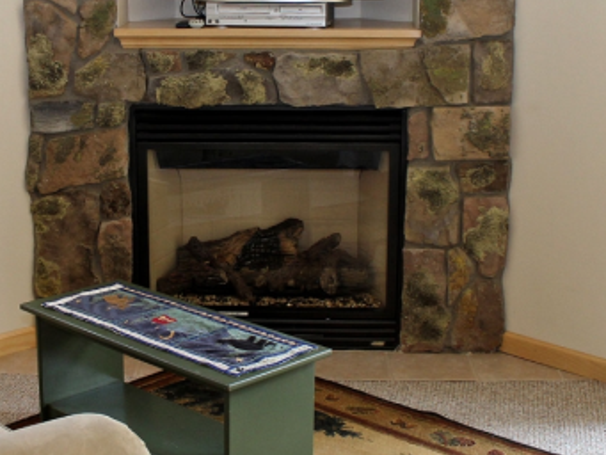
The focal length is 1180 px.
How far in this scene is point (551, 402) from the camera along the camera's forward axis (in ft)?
12.7

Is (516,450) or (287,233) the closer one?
(516,450)

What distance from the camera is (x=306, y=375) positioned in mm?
3015

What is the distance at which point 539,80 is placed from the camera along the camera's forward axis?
402cm

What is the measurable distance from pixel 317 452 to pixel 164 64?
4.75ft

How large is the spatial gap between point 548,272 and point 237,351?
5.07 feet

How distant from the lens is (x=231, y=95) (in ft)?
13.5

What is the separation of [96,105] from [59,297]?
0.91 m

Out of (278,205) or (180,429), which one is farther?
(278,205)

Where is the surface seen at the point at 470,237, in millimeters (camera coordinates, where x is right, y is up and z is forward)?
(586, -31, 4212)

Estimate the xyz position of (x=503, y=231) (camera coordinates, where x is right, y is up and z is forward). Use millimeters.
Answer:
(700, -12, 4196)

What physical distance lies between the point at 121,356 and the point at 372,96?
1.24 m

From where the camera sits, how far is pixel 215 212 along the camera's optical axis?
441cm

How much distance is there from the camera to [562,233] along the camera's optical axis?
409 centimetres

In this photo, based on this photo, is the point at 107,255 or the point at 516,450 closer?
the point at 516,450

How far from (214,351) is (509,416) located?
3.87 feet

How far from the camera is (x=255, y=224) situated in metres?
4.44

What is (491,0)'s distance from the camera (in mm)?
3989

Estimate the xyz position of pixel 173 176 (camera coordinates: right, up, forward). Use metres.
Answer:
(-0.48, 0.19, 4.32)

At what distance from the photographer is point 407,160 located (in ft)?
13.7

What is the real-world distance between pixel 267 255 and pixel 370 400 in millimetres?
838
